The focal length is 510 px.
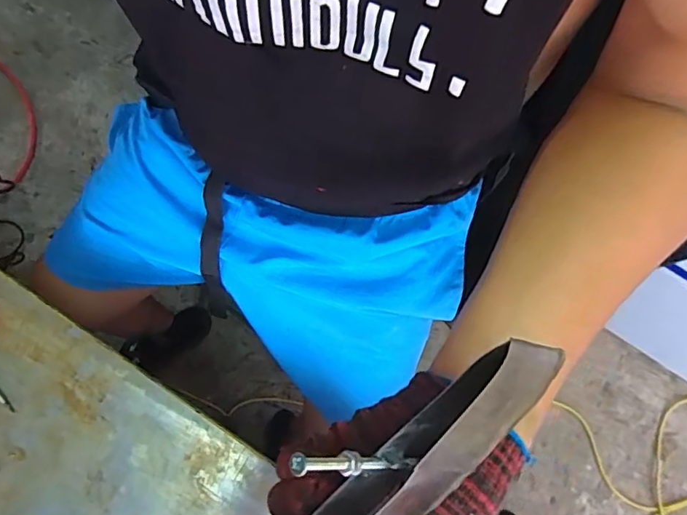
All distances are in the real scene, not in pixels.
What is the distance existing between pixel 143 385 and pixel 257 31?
0.356m

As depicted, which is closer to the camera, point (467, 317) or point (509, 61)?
point (509, 61)

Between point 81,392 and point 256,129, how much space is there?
1.056 feet

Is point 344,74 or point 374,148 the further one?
point 374,148

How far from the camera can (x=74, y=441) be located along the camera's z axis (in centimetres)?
45.8

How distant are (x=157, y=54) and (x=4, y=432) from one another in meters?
0.387

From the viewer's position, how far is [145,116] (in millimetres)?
510

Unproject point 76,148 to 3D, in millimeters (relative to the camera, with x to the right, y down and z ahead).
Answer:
(-760, -307, 1372)

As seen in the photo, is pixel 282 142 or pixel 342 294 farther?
pixel 342 294

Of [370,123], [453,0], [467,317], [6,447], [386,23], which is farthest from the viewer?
[6,447]

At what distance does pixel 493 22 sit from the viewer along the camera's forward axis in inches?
10.29

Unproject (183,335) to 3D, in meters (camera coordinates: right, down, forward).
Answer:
(-0.398, 0.194, 1.195)

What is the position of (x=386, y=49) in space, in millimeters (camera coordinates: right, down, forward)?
(20, -114, 311)

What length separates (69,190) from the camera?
1293 millimetres

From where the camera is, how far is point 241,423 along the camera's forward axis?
1.187m

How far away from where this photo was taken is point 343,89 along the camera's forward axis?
0.347 meters

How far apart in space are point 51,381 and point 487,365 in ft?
1.481

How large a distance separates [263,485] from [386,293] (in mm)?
226

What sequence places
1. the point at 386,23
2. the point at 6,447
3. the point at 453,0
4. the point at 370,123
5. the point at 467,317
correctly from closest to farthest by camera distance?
the point at 453,0 → the point at 386,23 → the point at 467,317 → the point at 370,123 → the point at 6,447

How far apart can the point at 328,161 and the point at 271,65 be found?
0.082 m

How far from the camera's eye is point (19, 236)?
4.024ft

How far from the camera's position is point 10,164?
127.4 cm

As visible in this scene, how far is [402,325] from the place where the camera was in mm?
547
